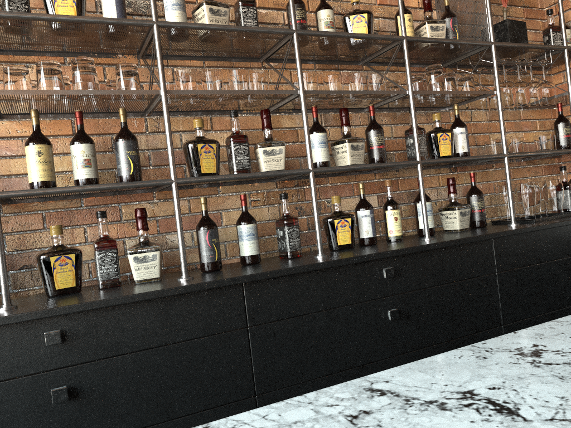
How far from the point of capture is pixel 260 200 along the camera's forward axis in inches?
90.6

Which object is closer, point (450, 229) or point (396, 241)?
point (396, 241)

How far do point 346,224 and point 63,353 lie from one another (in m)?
1.24

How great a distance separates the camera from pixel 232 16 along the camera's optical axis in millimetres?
2288

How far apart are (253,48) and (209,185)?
2.09ft

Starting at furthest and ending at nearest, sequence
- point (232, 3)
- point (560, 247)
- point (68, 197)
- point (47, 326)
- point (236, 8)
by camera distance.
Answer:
1. point (560, 247)
2. point (232, 3)
3. point (236, 8)
4. point (68, 197)
5. point (47, 326)

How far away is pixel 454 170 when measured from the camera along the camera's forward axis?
2.83 metres

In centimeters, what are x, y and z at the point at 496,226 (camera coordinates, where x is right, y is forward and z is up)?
(110, 257, -7)

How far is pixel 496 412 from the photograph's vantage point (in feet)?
1.45

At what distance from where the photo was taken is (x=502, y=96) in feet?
8.55

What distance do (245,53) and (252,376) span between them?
139cm

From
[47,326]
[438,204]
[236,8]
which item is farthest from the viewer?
[438,204]

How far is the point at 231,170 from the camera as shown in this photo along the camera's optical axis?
2.04 m

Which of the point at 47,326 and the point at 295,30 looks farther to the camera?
the point at 295,30

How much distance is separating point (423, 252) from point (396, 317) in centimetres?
31

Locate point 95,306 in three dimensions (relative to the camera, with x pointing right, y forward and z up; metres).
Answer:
(-0.58, 1.49, -0.28)

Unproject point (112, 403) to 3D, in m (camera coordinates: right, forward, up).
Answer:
(-0.54, 1.54, -0.59)

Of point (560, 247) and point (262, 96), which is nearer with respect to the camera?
point (262, 96)

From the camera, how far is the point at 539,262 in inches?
94.0

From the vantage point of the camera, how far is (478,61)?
9.26ft

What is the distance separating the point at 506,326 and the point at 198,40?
6.07 feet

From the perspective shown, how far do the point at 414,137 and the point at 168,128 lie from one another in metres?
1.12

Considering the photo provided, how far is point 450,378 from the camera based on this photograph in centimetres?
54
